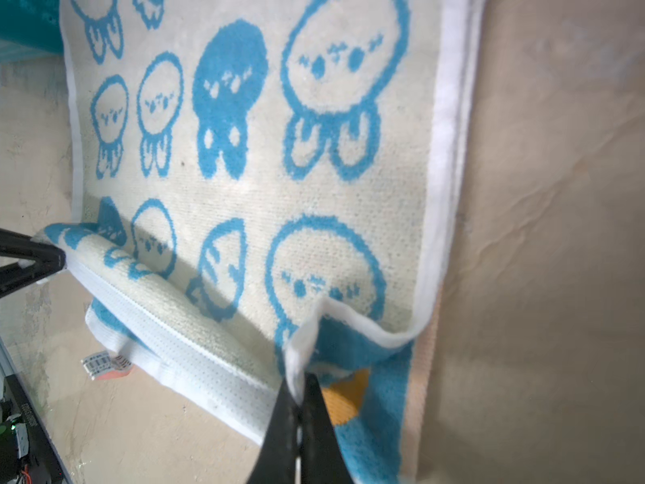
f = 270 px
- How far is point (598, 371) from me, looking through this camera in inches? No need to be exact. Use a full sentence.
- Point (598, 371) is at a depth of 3 in.
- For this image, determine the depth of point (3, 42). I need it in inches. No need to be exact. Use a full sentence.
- From the lens, point (3, 42) is about 8 in away.
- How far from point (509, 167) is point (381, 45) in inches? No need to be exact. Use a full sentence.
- The direct distance between point (381, 45) and point (509, 167) works out to 2 in.
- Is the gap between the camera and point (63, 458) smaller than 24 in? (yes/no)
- yes
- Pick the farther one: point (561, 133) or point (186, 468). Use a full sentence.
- Between point (561, 133) and point (186, 468), the more distant from the lens is point (186, 468).
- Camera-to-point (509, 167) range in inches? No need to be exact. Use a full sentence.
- Point (509, 167) is at a depth of 3 in.
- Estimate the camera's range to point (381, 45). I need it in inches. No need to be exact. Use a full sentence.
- The range from the camera to point (381, 45) is 3 in.
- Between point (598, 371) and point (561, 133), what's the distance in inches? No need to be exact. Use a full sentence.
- Going straight from point (598, 371) to point (561, 133) covers 2 in.
